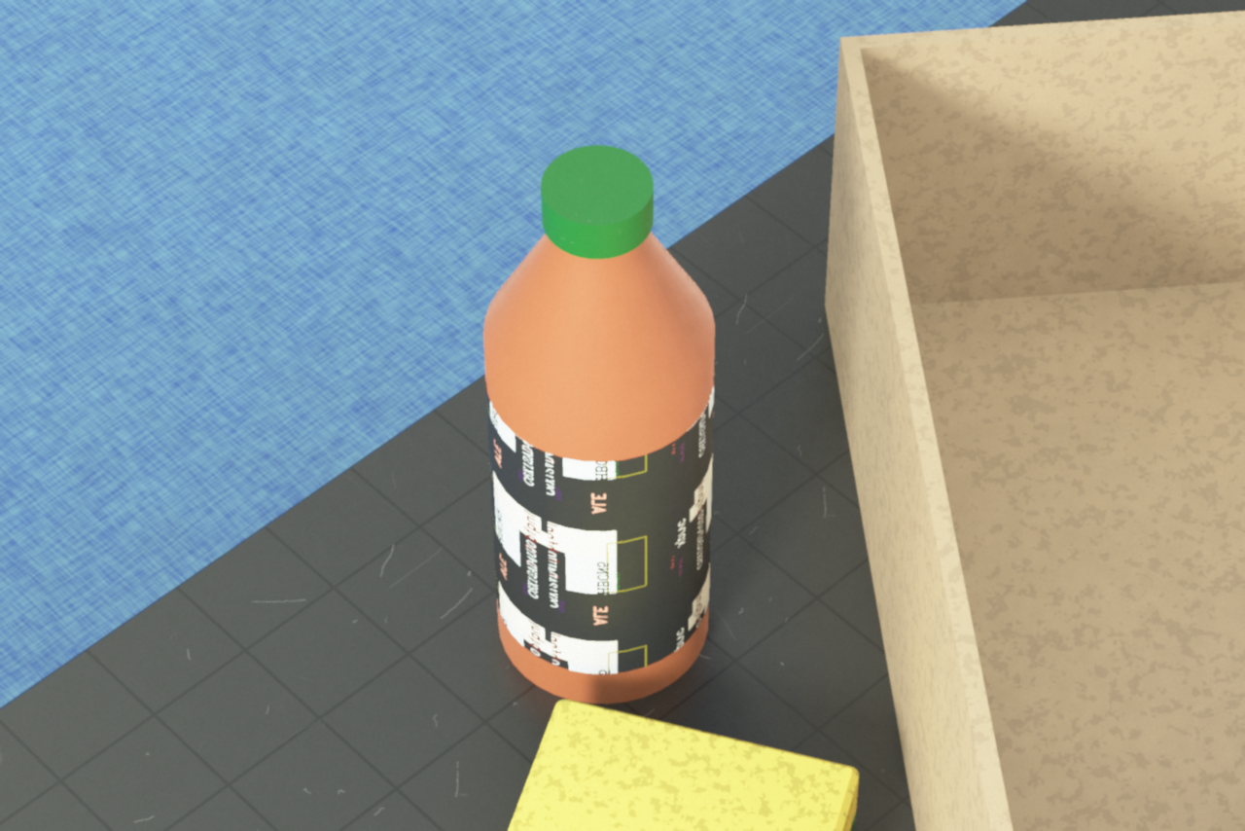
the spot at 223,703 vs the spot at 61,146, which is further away the spot at 61,146
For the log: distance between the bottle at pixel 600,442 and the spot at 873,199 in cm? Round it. 12 cm
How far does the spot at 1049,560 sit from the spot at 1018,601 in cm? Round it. 2 cm
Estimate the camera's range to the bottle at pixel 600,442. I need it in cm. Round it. 96 cm
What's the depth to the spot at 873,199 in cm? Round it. 103 cm
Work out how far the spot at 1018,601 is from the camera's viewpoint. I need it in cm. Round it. 108 cm
